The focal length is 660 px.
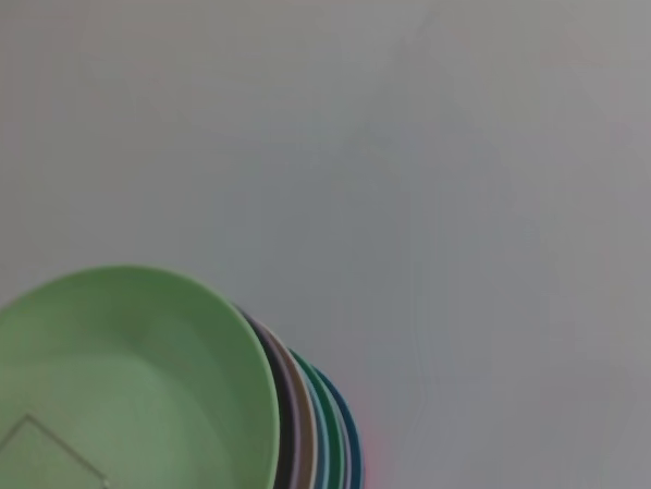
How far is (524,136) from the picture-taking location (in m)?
0.610

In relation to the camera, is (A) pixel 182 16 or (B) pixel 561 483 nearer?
(B) pixel 561 483

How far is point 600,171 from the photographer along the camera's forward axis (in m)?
0.583

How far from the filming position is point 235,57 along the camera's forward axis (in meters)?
0.690

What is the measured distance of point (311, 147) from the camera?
0.643 meters

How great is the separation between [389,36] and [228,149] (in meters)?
0.202

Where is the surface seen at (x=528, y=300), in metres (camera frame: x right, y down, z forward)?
(0.170, 0.047, 0.552)

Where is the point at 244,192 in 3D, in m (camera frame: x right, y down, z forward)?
(-0.078, -0.050, 0.633)

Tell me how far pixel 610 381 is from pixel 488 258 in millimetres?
137

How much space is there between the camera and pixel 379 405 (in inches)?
21.36

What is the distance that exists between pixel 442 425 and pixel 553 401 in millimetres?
89

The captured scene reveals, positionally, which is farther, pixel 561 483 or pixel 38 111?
pixel 38 111

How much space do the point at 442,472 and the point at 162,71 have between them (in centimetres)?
47.7

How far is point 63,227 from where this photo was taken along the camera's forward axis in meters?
0.641

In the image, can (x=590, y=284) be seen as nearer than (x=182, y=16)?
Yes

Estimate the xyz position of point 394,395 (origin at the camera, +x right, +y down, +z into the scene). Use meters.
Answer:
(0.057, 0.125, 0.543)

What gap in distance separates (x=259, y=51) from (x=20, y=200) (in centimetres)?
28.1

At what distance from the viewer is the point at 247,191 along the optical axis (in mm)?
634

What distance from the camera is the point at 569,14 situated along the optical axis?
2.139 feet

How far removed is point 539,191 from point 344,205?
17.6cm

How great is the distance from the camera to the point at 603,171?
0.583 meters
